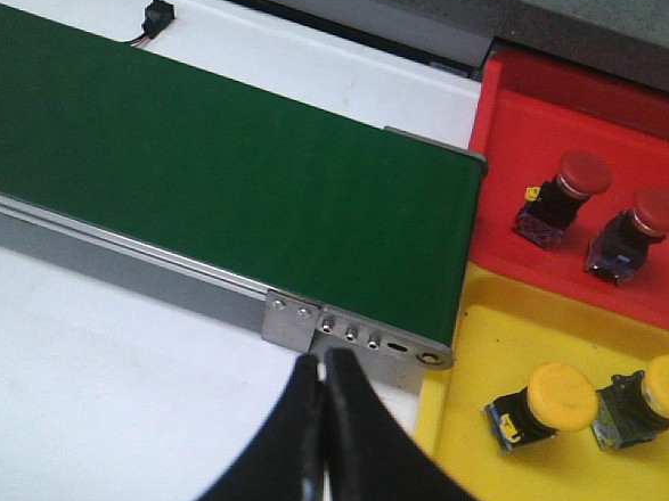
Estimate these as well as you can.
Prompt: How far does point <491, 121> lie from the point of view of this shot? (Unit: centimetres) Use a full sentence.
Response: The distance between the lens and point <491, 121> is 52 cm.

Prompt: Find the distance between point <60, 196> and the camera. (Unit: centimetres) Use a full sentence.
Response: The range from the camera to point <60, 196> is 33 cm.

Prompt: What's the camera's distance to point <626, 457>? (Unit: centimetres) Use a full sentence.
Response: The distance between the lens and point <626, 457> is 37 cm.

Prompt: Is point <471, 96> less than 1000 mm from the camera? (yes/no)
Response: yes

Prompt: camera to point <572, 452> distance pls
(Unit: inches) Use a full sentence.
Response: Seen from the camera, point <572, 452> lies at a depth of 14 in.

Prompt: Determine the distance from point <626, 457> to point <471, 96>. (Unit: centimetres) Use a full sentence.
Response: The distance separating point <626, 457> and point <471, 96> is roughly 33 cm.

